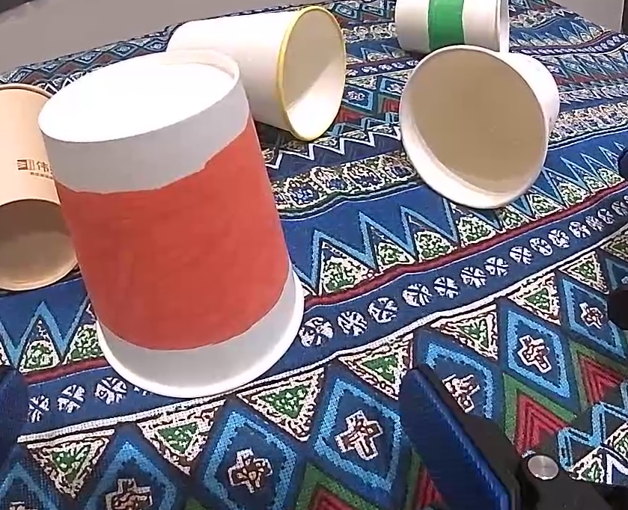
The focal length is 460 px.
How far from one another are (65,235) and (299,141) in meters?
0.138

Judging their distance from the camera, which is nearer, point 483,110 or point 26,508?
point 26,508

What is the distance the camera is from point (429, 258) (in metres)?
0.190

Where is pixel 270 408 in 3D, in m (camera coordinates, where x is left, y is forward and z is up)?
(0.012, 0.140, -0.049)

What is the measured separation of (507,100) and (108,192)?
16.7 cm

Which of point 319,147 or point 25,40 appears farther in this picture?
point 25,40

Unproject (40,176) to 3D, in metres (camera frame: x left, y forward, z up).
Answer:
(0.105, 0.154, 0.031)

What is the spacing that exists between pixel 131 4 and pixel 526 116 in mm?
1052

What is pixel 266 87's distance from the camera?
0.216 metres

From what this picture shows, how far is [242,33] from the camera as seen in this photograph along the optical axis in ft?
0.724

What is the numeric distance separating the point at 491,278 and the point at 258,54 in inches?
5.91

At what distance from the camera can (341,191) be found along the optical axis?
0.220 m

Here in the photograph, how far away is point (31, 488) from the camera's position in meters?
0.111

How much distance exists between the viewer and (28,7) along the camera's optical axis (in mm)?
803

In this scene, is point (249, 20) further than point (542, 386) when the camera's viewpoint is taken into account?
Yes

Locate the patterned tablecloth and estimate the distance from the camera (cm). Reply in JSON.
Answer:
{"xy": [287, 501], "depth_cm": 11.8}

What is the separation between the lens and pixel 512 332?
0.533ft

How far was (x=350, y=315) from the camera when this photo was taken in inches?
6.64

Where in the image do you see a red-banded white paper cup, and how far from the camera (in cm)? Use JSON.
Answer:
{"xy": [176, 232], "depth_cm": 10.5}
